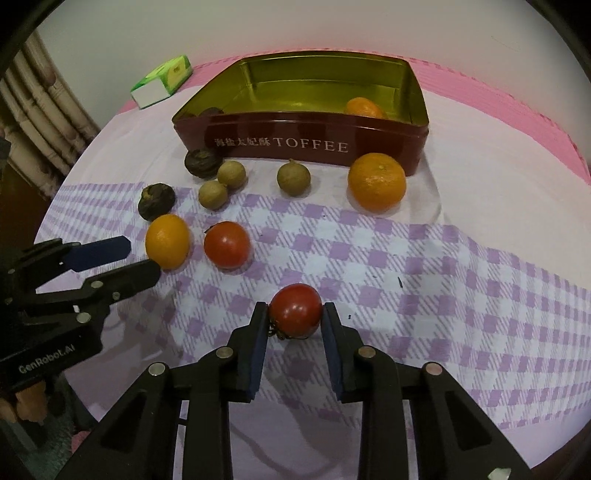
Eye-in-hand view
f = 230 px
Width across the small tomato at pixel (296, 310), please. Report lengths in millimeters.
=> around 28 millimeters
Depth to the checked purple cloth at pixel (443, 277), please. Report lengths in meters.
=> around 0.117 meters
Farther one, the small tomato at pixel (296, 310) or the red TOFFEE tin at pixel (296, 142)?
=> the red TOFFEE tin
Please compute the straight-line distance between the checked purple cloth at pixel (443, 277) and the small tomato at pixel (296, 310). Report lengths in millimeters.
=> around 93 millimeters
